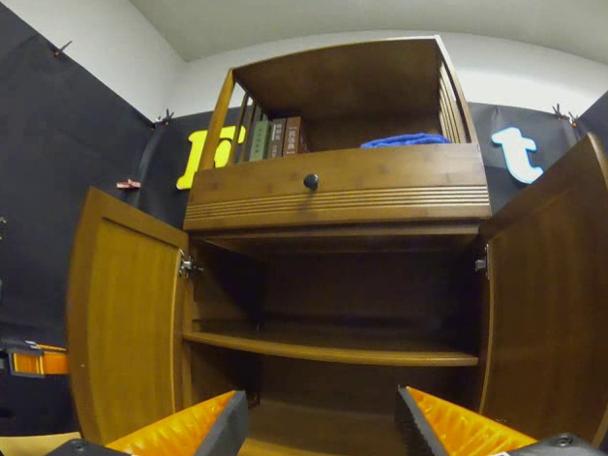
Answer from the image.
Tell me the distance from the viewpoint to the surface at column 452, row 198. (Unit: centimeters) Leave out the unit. 42.8
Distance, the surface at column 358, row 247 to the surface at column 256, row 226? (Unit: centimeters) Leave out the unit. 21.7
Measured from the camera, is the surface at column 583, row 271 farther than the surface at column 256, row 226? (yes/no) No.
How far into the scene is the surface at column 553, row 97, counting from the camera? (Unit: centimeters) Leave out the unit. 106.4
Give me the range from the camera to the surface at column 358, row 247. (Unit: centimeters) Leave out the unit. 61.6
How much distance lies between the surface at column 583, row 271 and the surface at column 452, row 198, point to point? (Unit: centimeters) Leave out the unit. 27.9
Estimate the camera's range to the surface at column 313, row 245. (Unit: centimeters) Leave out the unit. 60.7
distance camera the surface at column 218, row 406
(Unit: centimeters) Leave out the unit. 12.1
